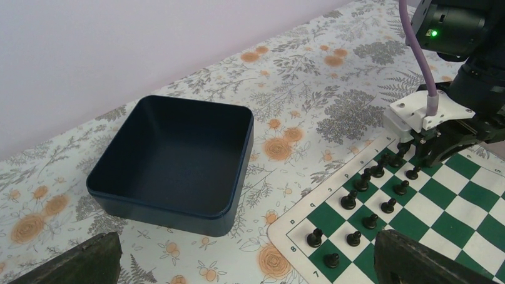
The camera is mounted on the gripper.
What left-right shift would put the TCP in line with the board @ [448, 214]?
26.8 cm to the right
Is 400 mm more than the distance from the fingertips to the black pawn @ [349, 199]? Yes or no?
yes
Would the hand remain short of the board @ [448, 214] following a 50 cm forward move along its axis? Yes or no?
no
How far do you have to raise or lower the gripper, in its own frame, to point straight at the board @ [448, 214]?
15.3 cm down
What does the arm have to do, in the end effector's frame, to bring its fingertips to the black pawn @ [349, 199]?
13.9 cm to the right, 14.0 cm down, 22.6 cm forward
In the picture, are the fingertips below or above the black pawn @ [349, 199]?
below
